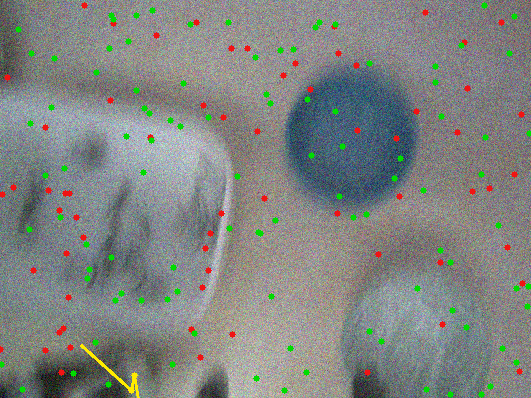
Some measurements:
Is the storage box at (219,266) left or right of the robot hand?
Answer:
Left.
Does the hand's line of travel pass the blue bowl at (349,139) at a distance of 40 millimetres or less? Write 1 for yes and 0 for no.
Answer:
0
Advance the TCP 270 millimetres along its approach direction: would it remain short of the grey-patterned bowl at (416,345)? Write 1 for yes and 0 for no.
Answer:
0
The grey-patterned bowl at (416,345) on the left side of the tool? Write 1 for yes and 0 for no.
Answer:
0
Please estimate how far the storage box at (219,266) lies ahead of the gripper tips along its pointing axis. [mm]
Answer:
Approx. 113 millimetres.
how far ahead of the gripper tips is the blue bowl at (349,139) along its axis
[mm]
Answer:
Approx. 207 millimetres.
